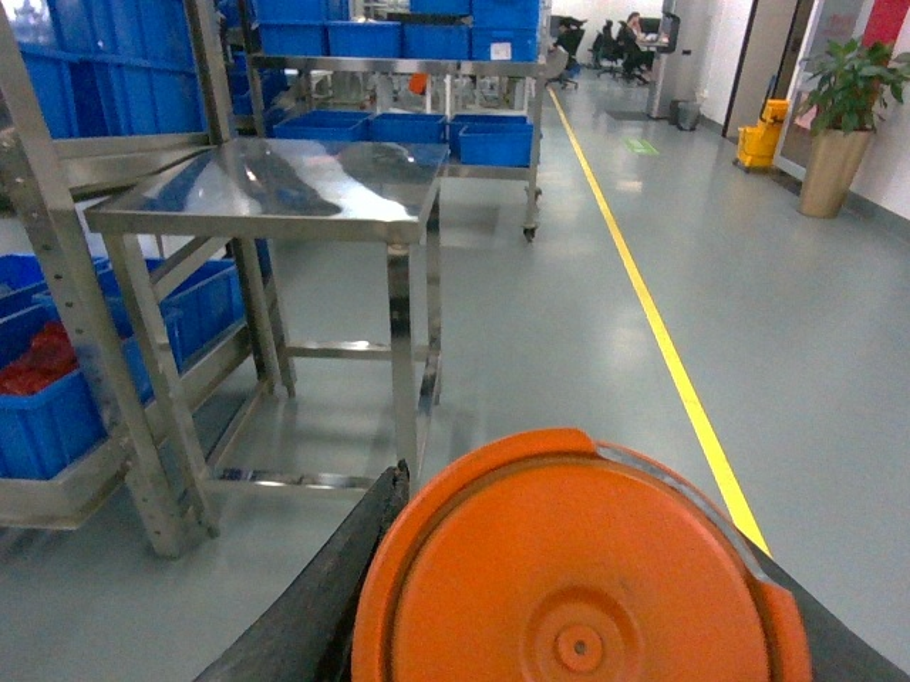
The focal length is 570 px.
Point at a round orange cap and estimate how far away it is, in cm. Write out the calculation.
Pixel: (576, 569)
Opposite edges: (376, 554), (750, 554)
Span in the image = 750 - 376 = 374 px
Real span ≈ 4.4 cm
Depth = focal length × real span / span in the image = 570 × 4.4 / 374 = 6.7 cm
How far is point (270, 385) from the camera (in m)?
1.79
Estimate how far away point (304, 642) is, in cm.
6.1
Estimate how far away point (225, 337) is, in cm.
160.6
